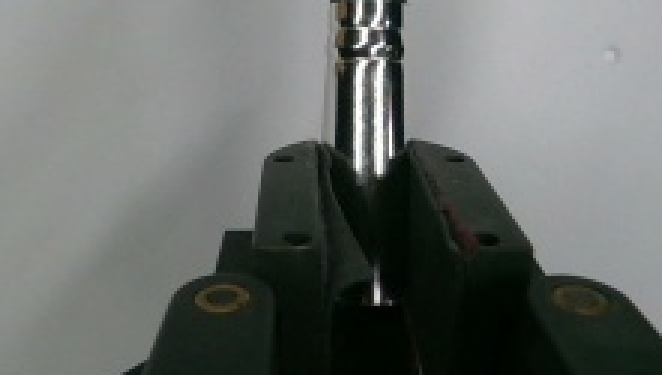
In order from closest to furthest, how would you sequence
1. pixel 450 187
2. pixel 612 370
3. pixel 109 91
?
1. pixel 612 370
2. pixel 450 187
3. pixel 109 91

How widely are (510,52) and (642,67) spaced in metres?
0.031

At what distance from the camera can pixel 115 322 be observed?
13.8 cm

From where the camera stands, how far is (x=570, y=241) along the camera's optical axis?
14.9 cm

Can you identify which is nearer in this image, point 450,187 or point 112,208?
point 450,187

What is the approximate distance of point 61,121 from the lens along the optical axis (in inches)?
5.29

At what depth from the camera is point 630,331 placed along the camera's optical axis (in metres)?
0.066

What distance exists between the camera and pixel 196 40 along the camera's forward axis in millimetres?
137

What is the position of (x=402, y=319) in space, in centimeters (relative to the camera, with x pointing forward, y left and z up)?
(8.4, -0.9, -1.7)

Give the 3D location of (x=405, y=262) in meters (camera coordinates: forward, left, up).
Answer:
(0.086, -0.010, -0.010)

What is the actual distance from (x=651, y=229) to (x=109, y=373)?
0.125 m

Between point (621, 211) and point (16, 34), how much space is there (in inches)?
5.44

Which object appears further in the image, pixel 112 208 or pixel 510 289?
pixel 112 208

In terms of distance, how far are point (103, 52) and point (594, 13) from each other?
108 millimetres

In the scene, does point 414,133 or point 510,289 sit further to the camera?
point 414,133

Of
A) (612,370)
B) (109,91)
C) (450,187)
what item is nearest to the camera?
(612,370)

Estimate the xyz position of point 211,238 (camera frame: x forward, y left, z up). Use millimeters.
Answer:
(140, 26, -11)

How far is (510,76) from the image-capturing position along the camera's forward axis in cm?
14.5

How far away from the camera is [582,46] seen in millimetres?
147

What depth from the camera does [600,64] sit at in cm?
14.8

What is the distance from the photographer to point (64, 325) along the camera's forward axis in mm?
137

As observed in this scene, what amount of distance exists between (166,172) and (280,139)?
0.025 m
